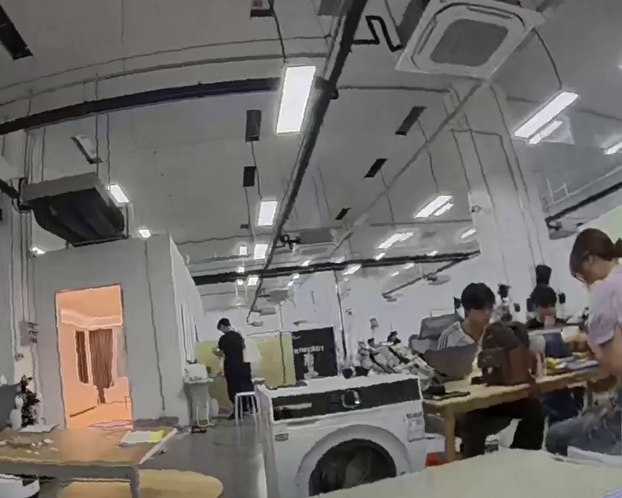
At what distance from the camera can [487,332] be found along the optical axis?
177.4cm

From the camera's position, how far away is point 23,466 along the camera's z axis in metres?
0.930

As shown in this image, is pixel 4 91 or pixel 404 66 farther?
pixel 4 91

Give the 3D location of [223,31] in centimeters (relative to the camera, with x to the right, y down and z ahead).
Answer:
(-99.8, -295.5, 517.4)

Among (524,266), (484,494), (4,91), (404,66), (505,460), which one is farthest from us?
(524,266)

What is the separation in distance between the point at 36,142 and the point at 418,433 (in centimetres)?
685.3

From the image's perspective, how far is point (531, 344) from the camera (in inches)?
65.13

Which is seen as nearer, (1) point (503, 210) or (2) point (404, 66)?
(2) point (404, 66)

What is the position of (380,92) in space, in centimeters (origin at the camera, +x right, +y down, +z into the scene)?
(131.0, -275.8, 723.7)

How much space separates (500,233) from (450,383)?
5.443m

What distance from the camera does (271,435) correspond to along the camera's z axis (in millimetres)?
1406

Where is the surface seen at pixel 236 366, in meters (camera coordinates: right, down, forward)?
(-1.181, 1.879, 6.503)

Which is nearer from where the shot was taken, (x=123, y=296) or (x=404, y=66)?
(x=404, y=66)

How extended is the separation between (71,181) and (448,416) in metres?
5.123

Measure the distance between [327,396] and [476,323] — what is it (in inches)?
56.46

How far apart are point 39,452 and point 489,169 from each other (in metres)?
7.347

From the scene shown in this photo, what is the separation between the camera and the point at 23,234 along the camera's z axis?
18.220 ft

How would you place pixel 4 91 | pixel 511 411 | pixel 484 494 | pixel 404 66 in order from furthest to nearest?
pixel 4 91 > pixel 404 66 > pixel 511 411 > pixel 484 494

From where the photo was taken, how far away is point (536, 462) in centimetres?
107.4

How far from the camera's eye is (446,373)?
73.74 inches

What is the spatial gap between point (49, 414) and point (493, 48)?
286.09 inches

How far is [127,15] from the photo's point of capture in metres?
4.452

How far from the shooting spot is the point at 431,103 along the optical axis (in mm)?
7666
